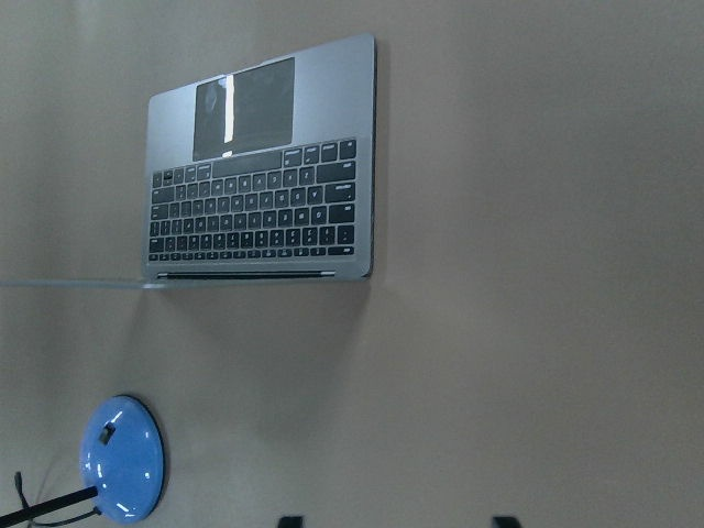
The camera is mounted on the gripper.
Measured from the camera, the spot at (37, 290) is 71.5 centimetres away.
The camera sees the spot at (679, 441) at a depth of 30.3 centimetres.
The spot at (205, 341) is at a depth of 52.7 centimetres.
